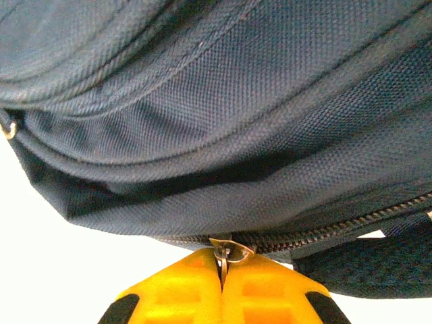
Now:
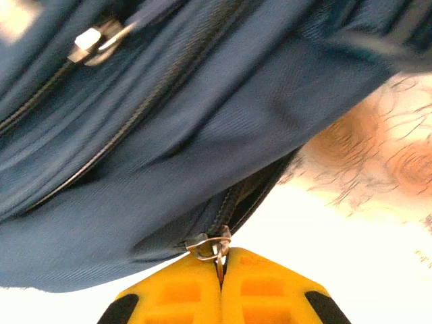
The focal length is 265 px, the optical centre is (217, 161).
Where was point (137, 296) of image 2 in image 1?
on the gripper
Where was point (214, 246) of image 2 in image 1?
moved
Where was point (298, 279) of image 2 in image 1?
on the gripper
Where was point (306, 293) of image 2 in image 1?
on the gripper
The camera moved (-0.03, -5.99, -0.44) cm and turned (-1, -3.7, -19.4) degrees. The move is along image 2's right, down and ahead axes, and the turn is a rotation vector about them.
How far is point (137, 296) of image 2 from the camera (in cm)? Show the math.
In image 1: it moves with the camera, so can't triangulate
Depth ~ 6.1 cm
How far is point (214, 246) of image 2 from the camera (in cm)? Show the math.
In image 1: it moved, so can't triangulate
Depth ~ 8.5 cm
